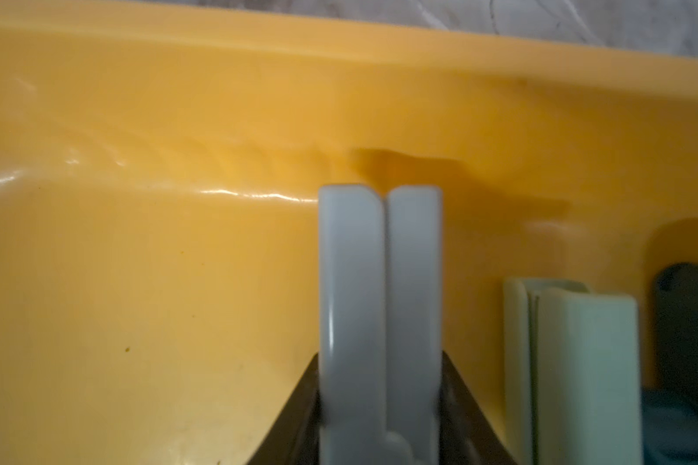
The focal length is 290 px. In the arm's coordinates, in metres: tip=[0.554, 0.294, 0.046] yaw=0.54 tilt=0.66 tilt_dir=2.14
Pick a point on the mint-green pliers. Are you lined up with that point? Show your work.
Mint-green pliers: at (580, 372)
Going straight down, the gripper lands at: (383, 368)
Error right in the picture ~ 0.054 m
Error up in the picture ~ 0.005 m
Picture right, in the arm's axes = (cos(yaw), sin(yaw)) = (cos(0.54), sin(0.54)) = (0.858, 0.514)
Picture up, in the arm's axes = (-sin(yaw), cos(yaw)) = (-0.514, 0.858)
Move = error right * picture right + error up * picture up = 0.054 * (0.858, 0.514) + 0.005 * (-0.514, 0.858) = (0.044, 0.032) m
New position = tip + move = (0.554, 0.294) + (0.044, 0.032) = (0.598, 0.326) m
Length of the move = sqrt(0.044**2 + 0.032**2) = 0.054 m
Lined up (within 0.02 m)? 0.054 >= 0.02, so no
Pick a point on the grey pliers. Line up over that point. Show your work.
Grey pliers: at (378, 281)
Going straight down, the gripper lands at: (383, 368)
Error right in the picture ~ 0.000 m
Error up in the picture ~ 0.027 m
Picture right, in the arm's axes = (cos(yaw), sin(yaw)) = (cos(0.54), sin(0.54)) = (0.858, 0.514)
Picture up, in the arm's axes = (-sin(yaw), cos(yaw)) = (-0.514, 0.858)
Move = error right * picture right + error up * picture up = 0.000 * (0.858, 0.514) + 0.027 * (-0.514, 0.858) = (-0.014, 0.023) m
New position = tip + move = (0.554, 0.294) + (-0.014, 0.023) = (0.540, 0.317) m
Length of the move = sqrt((-0.014)**2 + 0.023**2) = 0.027 m
Lined up before the move (within 0.02 m)? 0.027 >= 0.02, so no
